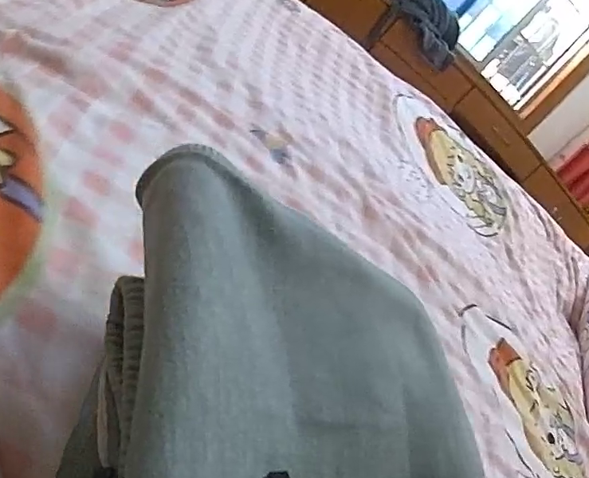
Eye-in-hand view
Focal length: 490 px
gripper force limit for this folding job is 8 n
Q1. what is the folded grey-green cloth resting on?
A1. it's on the pink and white checked bed cover.

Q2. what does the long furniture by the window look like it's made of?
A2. brown wood

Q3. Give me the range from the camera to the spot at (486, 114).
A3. around 2.391 meters

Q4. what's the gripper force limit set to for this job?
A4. 8 n

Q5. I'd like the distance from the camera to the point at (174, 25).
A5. around 0.558 meters

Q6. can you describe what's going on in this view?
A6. a folded grey-green garment is lying on a bed with a pink and white checked cover that has cartoon characters on it. behind the bed there's some brown wooden furniture with dark cloth on it, and a bright window in the corner.

